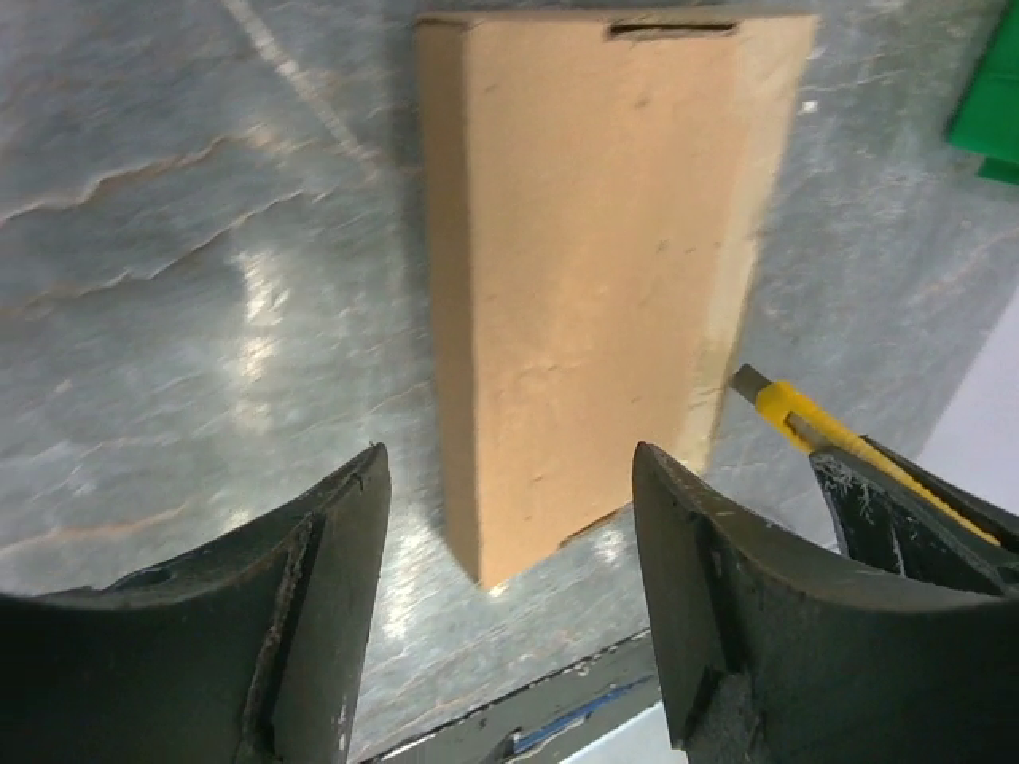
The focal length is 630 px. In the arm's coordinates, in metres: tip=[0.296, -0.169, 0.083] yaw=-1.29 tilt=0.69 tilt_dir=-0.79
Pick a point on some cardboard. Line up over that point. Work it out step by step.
Cardboard: at (602, 144)
Going straight down, the gripper lands at: (371, 343)
Offset right in the image ≈ 0.062 m
Offset up in the image ≈ 0.059 m
Image right, in the arm's axes = (cos(yaw), sin(yaw)) = (cos(-1.29), sin(-1.29)) = (0.277, -0.961)
Image up, in the arm's axes = (-sin(yaw), cos(yaw)) = (0.961, 0.277)
Move = offset right × image right + offset up × image up = 0.062 × (0.277, -0.961) + 0.059 × (0.961, 0.277) = (0.074, -0.043) m
Goal = tip + move = (0.296, -0.169) + (0.074, -0.043) = (0.370, -0.212) m
Distance to move = √(0.074² + (-0.043)²) = 0.086 m
Already lined up (within 0.02 m)? 0.086 ≥ 0.02, so no
